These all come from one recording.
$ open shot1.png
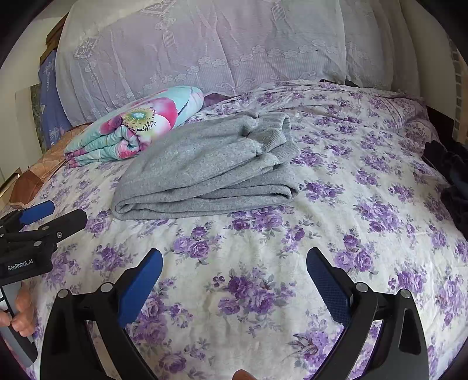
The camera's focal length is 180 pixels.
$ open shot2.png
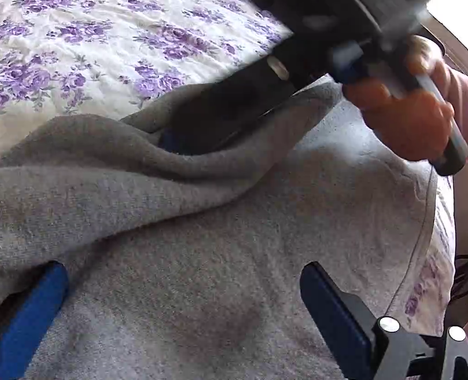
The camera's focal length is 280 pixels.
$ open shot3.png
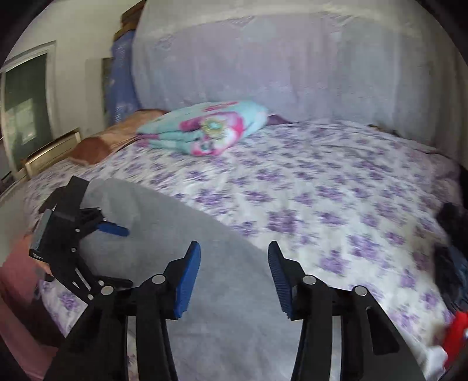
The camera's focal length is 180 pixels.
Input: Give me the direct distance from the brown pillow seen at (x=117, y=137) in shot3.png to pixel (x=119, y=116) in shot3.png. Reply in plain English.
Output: Looks like 33.1 inches.
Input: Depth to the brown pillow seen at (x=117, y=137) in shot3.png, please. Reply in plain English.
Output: It's about 25.2 inches away.
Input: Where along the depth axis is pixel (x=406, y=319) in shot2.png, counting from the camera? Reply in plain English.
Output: The camera is 6.3 inches from pixel (x=406, y=319) in shot2.png.
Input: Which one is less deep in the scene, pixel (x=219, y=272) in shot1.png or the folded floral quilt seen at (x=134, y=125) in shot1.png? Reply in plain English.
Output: I'd say pixel (x=219, y=272) in shot1.png.
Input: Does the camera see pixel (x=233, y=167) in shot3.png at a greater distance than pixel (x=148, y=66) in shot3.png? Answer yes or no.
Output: No
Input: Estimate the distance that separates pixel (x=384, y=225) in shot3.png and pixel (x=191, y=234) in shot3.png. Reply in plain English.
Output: Estimated: 15.4 inches.
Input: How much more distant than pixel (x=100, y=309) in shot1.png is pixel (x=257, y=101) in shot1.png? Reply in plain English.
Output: 20.2 inches behind.
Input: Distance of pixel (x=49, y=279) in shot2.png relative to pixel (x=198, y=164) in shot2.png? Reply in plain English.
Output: I'd say 3.1 inches.
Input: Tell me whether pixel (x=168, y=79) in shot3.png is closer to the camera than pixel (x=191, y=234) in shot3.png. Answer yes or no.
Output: No
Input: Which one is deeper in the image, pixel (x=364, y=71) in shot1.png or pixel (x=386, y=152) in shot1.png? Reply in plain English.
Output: It's pixel (x=364, y=71) in shot1.png.
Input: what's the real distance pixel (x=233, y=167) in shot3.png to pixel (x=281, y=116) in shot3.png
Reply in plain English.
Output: It's about 18.0 inches.
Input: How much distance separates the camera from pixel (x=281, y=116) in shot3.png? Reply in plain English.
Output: It's roughly 29.9 inches from the lens.
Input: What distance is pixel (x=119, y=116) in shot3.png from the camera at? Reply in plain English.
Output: The depth is 46.6 inches.
